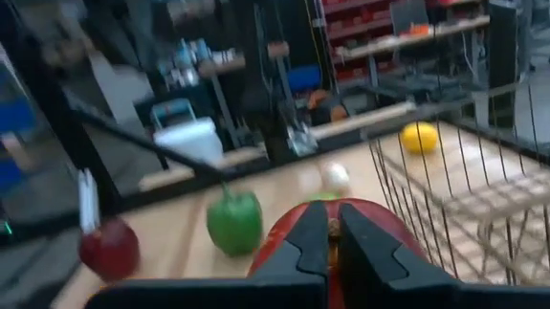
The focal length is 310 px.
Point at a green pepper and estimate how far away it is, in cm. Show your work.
Pixel: (234, 225)
Edges: (234, 193), (234, 255)
Apparent size = 255 − 193 = 62 px
True size ≈ 8.3 cm
Distance = focal length × true size ÷ apparent size = 310 × 8.3 ÷ 62 = 41.5 cm
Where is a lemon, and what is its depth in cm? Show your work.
Pixel: (428, 136)
Edges: (401, 138), (437, 138)
Apparent size = 437 − 401 = 36 px
True size ≈ 6.3 cm
Distance = focal length × true size ÷ apparent size = 310 × 6.3 ÷ 36 = 54.2 cm
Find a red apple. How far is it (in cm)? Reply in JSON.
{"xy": [109, 250], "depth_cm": 41.0}
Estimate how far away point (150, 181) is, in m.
0.753
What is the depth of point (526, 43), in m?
3.347
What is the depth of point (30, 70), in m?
0.507
